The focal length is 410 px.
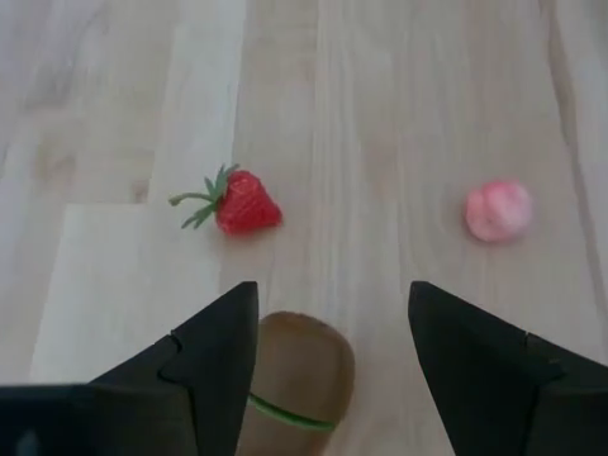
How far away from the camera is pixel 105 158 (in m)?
0.244

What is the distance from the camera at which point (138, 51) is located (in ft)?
0.888

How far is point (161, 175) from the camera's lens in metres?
0.238

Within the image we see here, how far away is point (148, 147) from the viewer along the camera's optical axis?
0.245 metres

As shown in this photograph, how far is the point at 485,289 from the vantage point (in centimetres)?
20.5

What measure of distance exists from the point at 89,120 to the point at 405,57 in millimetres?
202

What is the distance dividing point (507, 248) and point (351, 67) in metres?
0.141

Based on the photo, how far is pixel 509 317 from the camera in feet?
0.655

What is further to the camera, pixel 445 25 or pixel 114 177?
pixel 445 25

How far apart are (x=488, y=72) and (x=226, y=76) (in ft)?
0.530

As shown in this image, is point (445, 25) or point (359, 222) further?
point (445, 25)

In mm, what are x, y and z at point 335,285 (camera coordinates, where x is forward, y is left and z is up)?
(210, -16, -30)

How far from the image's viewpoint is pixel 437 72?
25.1 centimetres

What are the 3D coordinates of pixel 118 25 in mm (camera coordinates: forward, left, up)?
(280, 128, 139)

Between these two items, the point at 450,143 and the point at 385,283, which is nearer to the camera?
the point at 385,283

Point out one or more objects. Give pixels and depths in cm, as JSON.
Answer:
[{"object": "kiwi", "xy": [295, 379], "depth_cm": 15.5}]

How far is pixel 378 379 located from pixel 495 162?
13.4cm

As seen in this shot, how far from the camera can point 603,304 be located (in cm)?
19.9
